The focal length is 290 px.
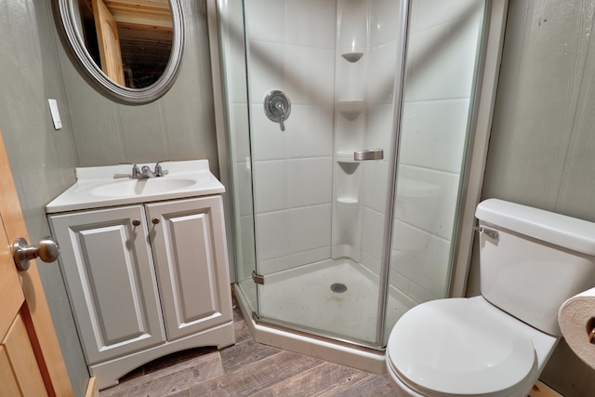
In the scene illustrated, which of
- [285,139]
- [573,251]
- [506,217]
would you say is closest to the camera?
[573,251]

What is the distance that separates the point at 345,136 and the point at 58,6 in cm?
156

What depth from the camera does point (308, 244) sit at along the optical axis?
2004mm

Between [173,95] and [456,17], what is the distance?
1399 millimetres

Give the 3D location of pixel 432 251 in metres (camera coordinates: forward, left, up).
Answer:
(1.50, -0.71, -0.28)

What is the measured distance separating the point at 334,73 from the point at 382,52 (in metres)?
0.33

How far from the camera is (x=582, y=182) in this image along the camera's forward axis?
99 centimetres

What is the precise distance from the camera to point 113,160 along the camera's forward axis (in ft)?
4.86

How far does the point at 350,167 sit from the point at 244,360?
1258 mm

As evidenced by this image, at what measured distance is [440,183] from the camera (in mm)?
1407

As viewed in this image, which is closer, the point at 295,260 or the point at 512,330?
the point at 512,330

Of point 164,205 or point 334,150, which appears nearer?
point 164,205

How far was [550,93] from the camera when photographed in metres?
1.03

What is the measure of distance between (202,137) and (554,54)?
62.6 inches

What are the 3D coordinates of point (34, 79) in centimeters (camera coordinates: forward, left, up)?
(106, 97, 44)

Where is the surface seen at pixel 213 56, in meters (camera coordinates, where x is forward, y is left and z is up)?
(1.57, 0.46, 0.78)

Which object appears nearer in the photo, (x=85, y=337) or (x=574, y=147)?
(x=574, y=147)

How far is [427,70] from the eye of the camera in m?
1.30

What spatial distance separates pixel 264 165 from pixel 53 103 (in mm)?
1005

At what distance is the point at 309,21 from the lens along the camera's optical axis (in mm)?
1657

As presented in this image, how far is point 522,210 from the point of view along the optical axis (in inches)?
42.3

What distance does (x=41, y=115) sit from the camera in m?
1.08

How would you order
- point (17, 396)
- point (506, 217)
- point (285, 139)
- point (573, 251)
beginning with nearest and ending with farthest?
point (17, 396), point (573, 251), point (506, 217), point (285, 139)
